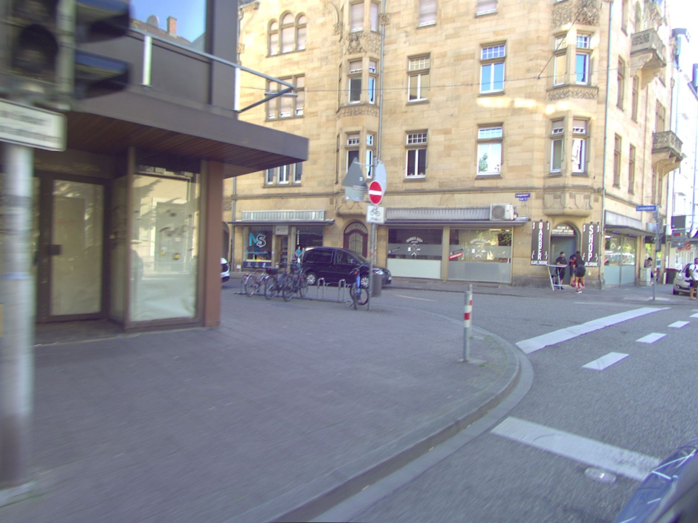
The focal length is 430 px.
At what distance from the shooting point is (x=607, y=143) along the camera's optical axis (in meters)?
21.5

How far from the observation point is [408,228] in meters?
27.7

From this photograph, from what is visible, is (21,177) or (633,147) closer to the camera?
(21,177)

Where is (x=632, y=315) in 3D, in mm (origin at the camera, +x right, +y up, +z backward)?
(7437, -1357, -12012)

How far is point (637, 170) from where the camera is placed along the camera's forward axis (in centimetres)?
2565

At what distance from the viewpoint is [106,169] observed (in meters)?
6.87

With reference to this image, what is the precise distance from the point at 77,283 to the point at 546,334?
857 centimetres

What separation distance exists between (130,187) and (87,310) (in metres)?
2.14

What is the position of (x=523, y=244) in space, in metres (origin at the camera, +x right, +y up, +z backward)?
(8.18, 0.80, -21.07)

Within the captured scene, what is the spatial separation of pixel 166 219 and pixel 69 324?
2.14m

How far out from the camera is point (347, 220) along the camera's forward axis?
2424cm

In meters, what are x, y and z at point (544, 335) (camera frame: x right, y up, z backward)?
(3.76, -1.38, -8.70)

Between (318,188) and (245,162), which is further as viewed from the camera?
(318,188)

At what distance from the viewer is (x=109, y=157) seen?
272 inches

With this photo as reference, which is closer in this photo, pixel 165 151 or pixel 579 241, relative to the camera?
pixel 165 151

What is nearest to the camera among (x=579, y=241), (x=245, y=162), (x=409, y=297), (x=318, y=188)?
(x=245, y=162)

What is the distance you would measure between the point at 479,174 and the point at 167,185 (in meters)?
17.8

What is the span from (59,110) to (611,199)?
80.5ft

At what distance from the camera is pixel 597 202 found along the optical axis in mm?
21537

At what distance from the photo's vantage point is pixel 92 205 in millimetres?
6802

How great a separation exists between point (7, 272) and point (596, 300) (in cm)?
1733

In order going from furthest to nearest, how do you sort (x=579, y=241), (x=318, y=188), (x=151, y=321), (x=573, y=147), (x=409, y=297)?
(x=318, y=188), (x=579, y=241), (x=573, y=147), (x=409, y=297), (x=151, y=321)

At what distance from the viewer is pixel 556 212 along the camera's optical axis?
20940mm
